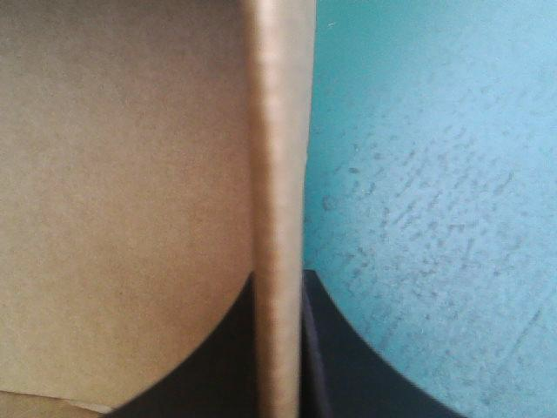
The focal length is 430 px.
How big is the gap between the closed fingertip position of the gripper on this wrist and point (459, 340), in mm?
140

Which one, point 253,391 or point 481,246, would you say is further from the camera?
point 481,246

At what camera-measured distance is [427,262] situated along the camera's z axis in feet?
0.76

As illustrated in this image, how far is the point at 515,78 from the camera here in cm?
24.9

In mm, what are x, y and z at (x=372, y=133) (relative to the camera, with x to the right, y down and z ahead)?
(56, -33, 255)

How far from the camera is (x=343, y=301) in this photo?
0.23m

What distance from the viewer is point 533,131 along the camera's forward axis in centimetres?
24.0

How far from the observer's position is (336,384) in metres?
0.07

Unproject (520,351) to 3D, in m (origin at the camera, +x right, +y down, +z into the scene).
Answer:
(0.120, 0.080, 0.214)

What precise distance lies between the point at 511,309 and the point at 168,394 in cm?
20.7

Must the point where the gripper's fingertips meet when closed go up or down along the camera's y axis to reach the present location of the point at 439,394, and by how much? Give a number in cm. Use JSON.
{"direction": "down", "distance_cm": 7.0}

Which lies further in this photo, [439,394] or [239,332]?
[439,394]

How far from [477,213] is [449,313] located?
55 millimetres

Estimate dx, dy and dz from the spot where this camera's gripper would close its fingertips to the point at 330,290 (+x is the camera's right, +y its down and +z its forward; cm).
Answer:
(2.8, 2.4, 11.4)

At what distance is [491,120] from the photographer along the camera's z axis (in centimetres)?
24.5

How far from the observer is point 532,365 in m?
0.21

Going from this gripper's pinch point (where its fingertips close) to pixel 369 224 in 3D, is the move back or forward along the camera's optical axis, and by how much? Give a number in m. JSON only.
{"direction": "forward", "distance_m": 0.119}

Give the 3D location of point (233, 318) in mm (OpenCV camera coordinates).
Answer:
(-9, 27, 91)

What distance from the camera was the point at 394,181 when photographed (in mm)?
245

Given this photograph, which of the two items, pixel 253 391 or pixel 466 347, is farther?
pixel 466 347

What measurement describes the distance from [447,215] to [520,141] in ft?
0.19

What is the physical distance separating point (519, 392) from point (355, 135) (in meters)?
0.15

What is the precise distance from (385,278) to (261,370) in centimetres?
17.1

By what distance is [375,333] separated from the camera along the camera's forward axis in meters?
0.23
